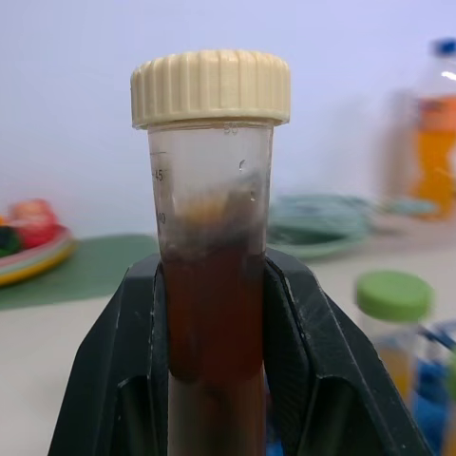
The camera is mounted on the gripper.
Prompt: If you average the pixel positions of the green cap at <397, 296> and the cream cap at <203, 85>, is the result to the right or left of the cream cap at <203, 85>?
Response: right

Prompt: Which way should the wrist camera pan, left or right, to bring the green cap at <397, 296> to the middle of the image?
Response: right

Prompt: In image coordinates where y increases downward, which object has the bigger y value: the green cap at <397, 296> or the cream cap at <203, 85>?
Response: the green cap

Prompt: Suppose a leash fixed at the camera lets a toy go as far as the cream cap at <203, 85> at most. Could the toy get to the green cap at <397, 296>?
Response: no

